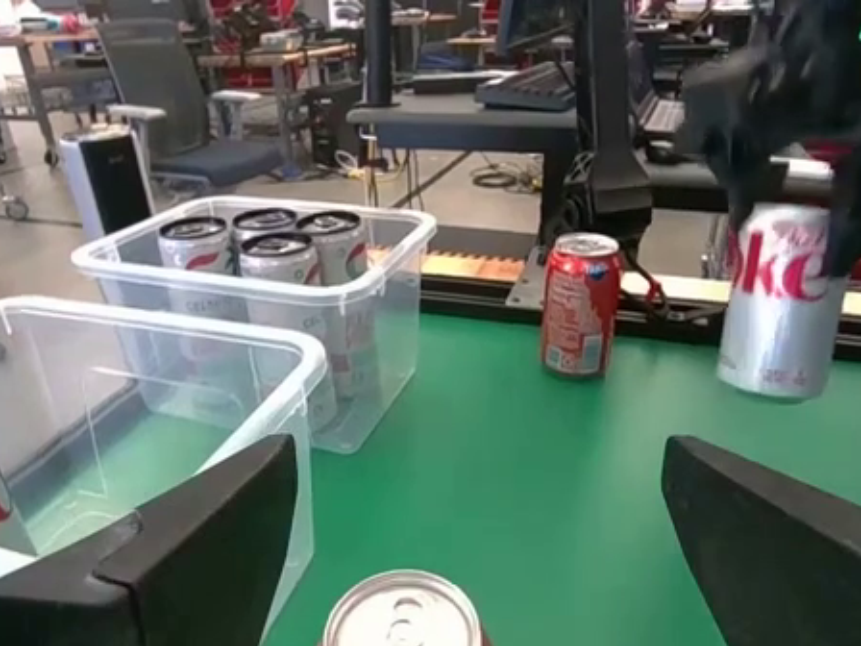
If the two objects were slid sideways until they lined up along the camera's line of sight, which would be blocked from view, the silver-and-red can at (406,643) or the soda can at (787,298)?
the soda can
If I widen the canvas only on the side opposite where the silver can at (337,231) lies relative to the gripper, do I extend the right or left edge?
right
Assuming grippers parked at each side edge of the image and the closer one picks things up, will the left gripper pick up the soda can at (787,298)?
no
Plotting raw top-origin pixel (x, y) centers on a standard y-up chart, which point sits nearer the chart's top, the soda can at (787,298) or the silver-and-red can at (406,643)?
the silver-and-red can
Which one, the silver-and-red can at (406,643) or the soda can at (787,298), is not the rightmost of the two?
the silver-and-red can
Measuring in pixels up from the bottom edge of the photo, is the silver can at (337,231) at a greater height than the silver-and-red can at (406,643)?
yes
